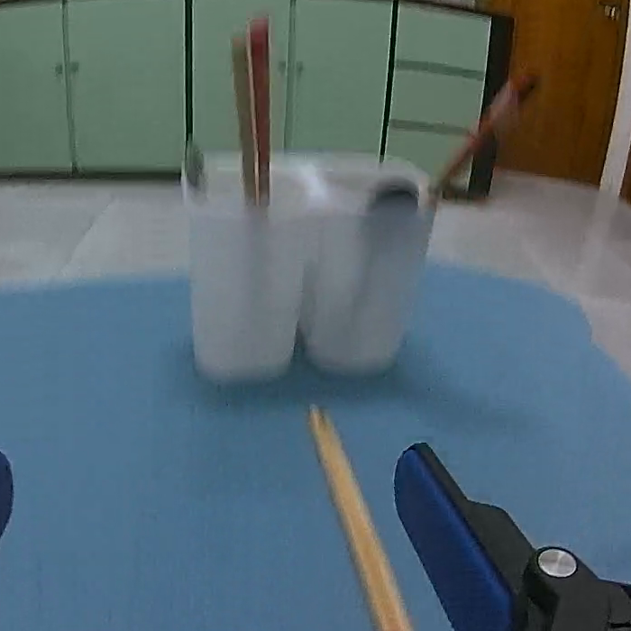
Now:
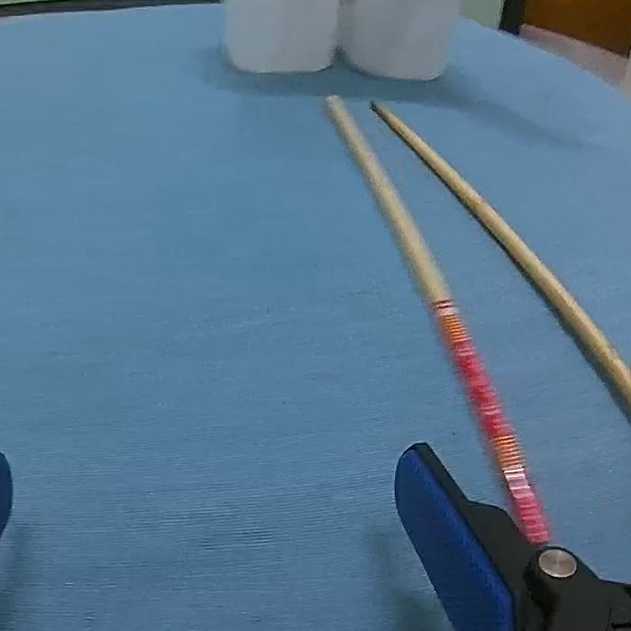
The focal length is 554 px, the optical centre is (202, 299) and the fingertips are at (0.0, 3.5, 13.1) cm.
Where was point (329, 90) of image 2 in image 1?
[287, 397]
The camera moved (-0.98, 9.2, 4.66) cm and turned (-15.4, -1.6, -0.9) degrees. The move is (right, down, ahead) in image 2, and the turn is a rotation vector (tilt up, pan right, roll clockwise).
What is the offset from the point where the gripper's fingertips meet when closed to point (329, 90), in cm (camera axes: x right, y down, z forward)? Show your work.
Match in image 1: (287, 397)
Lens distortion: too large to triangulate
Estimated depth: about 29.3 cm
Right of the camera: about 7.2 cm
Down from the camera: about -11.8 cm
Offset = (right, down, depth) - fingertips = (7.2, -11.8, 29.3) - (0.0, 3.5, 13.1) = (7.2, -15.3, 16.2) cm
Between the fingers? no
